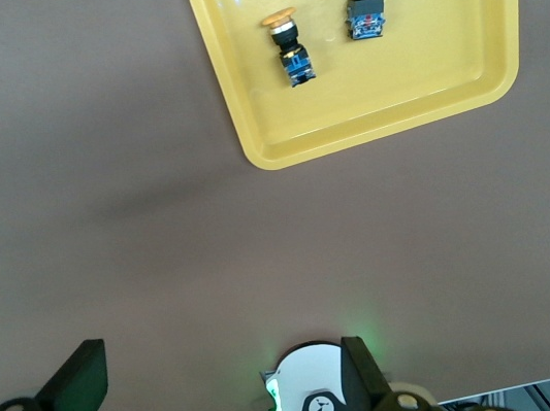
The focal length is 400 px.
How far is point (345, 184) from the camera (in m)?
0.549
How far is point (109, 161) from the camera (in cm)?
52.1
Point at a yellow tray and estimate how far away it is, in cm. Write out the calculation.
Pixel: (444, 60)
Edges: (212, 60), (517, 60)
Size in the image = 517 - 212 = 305 px
Actual size: about 34.9 cm
Depth = focal length * actual size / size in the image = 400 * 34.9 / 305 = 45.8 cm
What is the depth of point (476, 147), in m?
0.528
